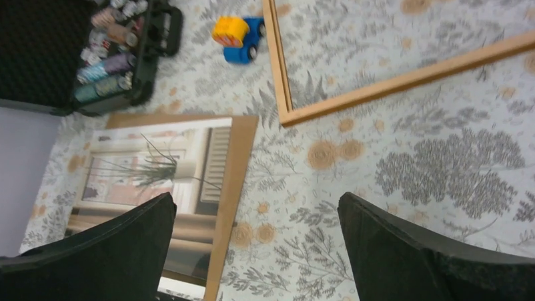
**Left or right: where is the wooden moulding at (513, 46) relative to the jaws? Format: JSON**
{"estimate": "right"}

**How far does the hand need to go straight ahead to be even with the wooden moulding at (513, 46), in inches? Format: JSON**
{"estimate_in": 9.5}

